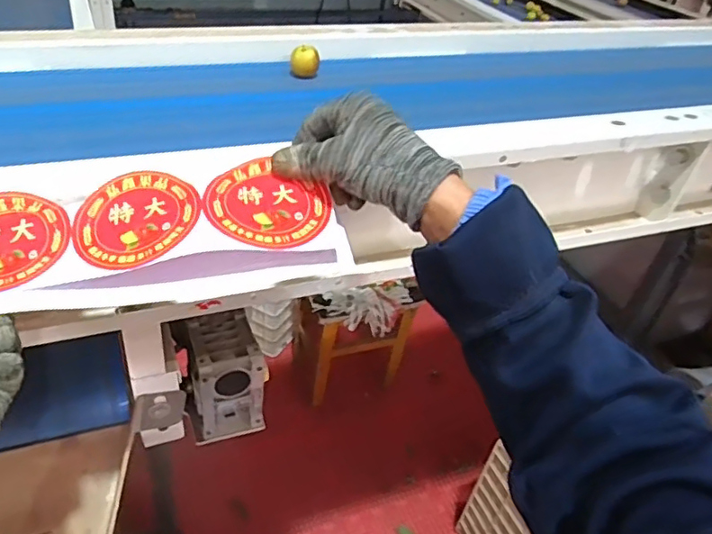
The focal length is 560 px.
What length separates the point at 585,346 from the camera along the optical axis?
14.15 inches

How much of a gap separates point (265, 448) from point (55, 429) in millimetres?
1161

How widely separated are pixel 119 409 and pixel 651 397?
51.1cm

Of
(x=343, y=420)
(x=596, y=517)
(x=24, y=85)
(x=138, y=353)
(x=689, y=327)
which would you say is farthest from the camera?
(x=689, y=327)

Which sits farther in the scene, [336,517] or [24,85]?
[336,517]

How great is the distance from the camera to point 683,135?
0.657 metres

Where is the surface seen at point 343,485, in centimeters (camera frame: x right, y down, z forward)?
(-4.3, 67.4, 171.2)

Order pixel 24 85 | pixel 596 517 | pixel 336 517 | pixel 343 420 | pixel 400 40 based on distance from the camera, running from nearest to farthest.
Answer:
pixel 596 517 < pixel 24 85 < pixel 400 40 < pixel 336 517 < pixel 343 420

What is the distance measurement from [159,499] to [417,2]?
6.789 ft

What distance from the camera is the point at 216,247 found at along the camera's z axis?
0.365 metres

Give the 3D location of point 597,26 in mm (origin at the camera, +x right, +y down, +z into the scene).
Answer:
(389, -391, 963)

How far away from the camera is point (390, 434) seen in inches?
81.00

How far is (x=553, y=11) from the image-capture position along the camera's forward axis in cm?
224.1

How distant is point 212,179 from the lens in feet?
1.332

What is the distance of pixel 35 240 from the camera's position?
0.375 meters

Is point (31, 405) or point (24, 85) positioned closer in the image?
point (31, 405)

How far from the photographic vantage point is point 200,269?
1.217 ft

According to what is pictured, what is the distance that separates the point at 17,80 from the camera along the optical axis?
24.71 inches

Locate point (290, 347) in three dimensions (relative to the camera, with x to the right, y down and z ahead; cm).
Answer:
(-25.2, 30.1, 208.6)

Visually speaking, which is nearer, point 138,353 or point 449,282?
point 449,282

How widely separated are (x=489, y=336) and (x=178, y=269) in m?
0.209

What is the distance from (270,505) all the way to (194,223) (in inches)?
57.66

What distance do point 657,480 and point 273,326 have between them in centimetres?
179.2
